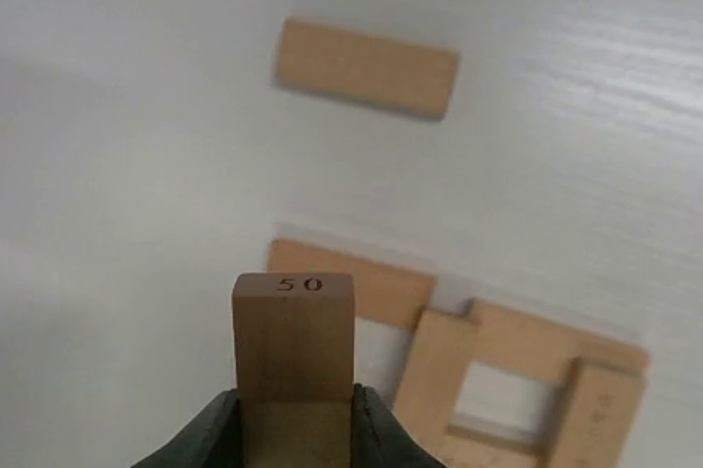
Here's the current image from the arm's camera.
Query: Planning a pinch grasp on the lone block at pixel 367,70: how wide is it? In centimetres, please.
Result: Around 2.7cm
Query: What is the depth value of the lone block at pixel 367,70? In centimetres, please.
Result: Around 26.2cm
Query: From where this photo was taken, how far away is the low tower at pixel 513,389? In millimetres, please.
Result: Around 287mm
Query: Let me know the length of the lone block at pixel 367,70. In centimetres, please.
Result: Around 7.6cm
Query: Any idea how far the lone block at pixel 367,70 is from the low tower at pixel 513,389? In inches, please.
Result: Around 6.0in
